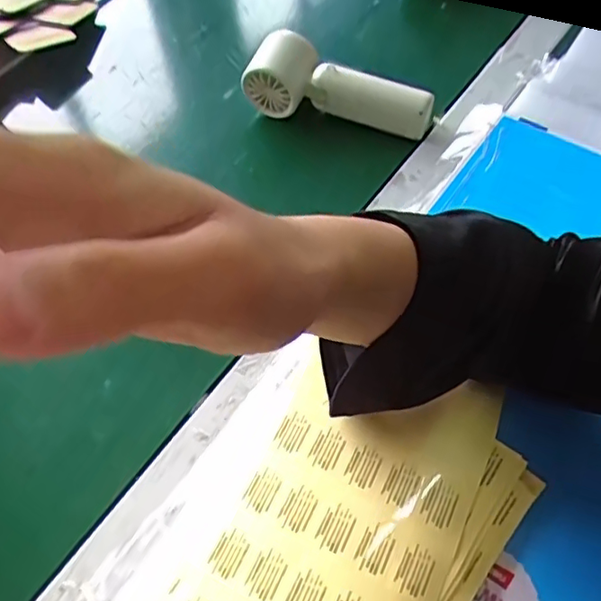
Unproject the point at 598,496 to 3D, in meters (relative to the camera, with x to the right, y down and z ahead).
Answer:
(0.173, 0.113, 0.328)

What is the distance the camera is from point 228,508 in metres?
0.317

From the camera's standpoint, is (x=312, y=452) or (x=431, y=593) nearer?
(x=431, y=593)

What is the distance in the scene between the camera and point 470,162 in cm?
48.8

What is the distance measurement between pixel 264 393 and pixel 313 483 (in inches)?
3.17

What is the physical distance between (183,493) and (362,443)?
0.380 feet

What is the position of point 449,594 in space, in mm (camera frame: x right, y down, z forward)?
(78, 153, 295)

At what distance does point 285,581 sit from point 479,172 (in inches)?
14.18

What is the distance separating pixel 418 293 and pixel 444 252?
0.073 feet

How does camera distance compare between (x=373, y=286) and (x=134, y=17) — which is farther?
(x=134, y=17)

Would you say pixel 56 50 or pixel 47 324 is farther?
pixel 56 50

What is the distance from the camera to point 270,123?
1.727 feet

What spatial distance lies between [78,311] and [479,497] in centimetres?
27.8

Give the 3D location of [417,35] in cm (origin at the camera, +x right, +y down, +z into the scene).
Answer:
(14.0, -31.5, 67.3)

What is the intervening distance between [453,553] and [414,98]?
0.337m

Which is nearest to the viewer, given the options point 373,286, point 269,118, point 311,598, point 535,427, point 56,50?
point 373,286

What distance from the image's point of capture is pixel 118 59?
0.589m

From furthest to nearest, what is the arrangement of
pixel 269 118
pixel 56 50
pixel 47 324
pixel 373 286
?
pixel 56 50, pixel 269 118, pixel 373 286, pixel 47 324

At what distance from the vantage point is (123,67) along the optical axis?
58.3 cm

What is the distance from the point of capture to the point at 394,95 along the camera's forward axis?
457mm

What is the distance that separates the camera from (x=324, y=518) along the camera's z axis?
0.309m

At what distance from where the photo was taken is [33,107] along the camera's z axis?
612 mm

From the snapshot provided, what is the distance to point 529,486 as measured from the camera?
1.068 feet
